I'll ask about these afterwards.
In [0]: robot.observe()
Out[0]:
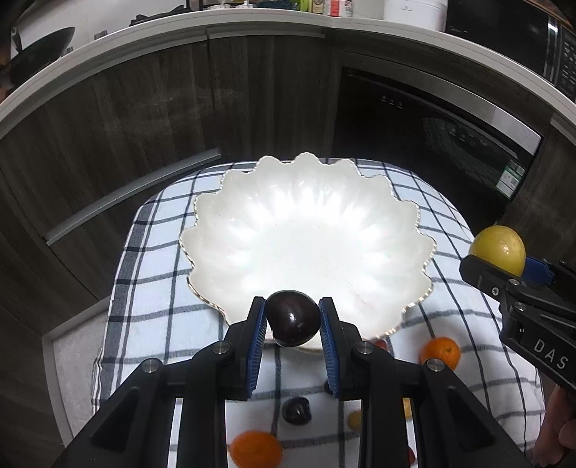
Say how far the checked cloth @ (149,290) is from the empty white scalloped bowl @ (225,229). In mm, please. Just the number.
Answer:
128
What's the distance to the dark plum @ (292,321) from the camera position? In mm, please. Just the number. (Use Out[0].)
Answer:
102
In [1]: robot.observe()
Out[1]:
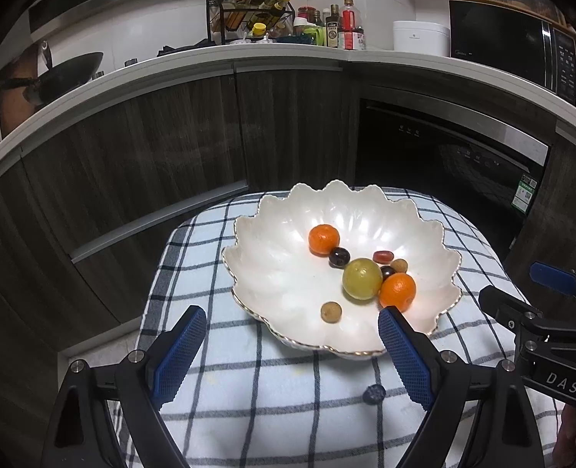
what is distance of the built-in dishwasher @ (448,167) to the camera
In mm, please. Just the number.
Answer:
496
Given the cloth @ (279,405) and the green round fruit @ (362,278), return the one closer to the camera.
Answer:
cloth
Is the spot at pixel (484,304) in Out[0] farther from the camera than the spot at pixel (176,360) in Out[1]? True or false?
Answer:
True.
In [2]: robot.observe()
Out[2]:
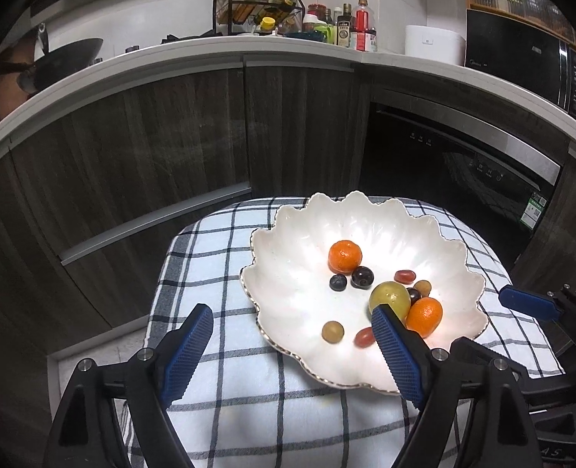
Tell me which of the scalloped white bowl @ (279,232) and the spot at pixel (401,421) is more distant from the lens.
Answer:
scalloped white bowl @ (279,232)
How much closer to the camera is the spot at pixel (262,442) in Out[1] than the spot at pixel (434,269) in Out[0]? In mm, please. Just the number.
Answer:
137
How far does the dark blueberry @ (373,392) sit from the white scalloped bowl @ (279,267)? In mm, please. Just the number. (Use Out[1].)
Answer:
198
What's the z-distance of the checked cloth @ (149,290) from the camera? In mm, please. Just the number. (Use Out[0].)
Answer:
254
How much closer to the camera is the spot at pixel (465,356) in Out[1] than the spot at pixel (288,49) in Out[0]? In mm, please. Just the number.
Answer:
315
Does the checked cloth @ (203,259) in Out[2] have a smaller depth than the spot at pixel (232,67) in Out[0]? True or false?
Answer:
True.
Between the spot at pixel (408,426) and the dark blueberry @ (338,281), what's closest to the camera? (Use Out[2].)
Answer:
spot at pixel (408,426)
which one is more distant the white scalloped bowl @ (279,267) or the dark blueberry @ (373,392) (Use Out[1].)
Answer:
white scalloped bowl
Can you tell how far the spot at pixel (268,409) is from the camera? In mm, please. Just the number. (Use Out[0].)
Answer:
175
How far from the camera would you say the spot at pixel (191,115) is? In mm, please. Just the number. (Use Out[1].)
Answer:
483
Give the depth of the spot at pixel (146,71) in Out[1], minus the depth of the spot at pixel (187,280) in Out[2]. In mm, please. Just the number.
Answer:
55
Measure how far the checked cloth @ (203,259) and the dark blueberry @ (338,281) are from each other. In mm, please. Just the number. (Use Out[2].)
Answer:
190
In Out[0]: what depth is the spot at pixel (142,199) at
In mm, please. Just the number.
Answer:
544
